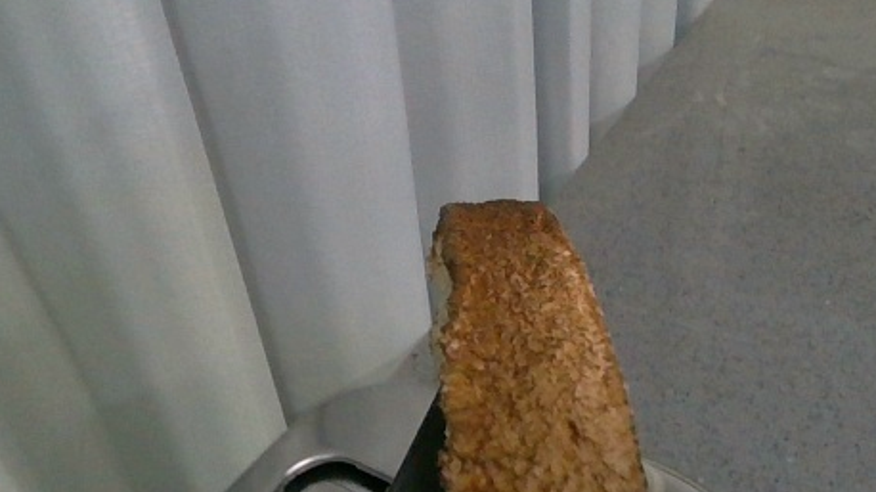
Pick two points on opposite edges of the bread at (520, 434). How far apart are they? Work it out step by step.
True size ≈ 1.7 cm
Endpoints: (446, 439), (631, 427)
Size in pixels = √((631 − 446)² + (439 − 427)²) = 185 px
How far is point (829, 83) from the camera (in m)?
0.729
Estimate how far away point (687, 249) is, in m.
0.560
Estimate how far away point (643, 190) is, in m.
0.627
